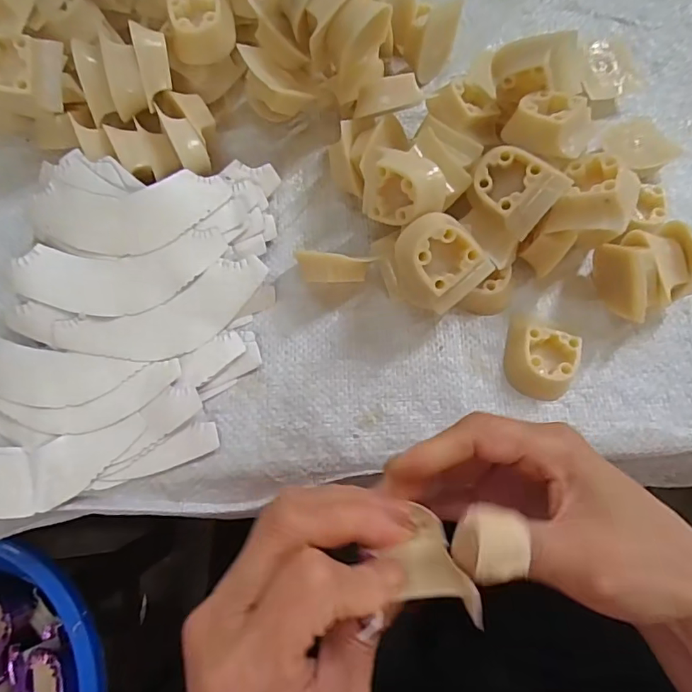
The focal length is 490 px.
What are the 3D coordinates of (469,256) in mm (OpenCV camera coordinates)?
(61, -44, 246)

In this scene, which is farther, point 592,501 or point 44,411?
point 44,411

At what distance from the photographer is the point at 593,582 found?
0.172 meters

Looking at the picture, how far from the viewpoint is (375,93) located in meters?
0.280

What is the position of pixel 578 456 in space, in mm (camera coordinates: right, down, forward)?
(88, 42, 192)

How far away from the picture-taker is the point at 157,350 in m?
0.270

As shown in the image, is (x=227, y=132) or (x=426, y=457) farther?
(x=227, y=132)

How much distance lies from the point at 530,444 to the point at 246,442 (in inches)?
5.68

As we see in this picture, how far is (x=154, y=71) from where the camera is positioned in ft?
0.883

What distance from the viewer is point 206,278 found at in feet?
0.893

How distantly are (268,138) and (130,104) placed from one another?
0.287ft

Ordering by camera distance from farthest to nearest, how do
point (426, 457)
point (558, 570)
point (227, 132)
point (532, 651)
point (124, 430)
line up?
point (532, 651), point (227, 132), point (124, 430), point (426, 457), point (558, 570)

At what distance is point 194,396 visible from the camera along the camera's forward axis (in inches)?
10.18

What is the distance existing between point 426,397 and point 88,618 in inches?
10.51

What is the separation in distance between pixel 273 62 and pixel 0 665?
45.8cm

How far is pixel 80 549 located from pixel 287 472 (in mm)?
831

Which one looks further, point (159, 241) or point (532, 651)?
point (532, 651)

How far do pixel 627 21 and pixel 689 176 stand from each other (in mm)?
133

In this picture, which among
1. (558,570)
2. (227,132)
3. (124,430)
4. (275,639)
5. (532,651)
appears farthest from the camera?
(532,651)

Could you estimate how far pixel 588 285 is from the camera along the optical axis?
301 mm

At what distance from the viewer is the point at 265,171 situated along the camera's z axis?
29.1 centimetres

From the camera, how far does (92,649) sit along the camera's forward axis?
1.040ft

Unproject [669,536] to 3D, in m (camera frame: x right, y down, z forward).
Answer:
(0.118, 0.069, 0.187)
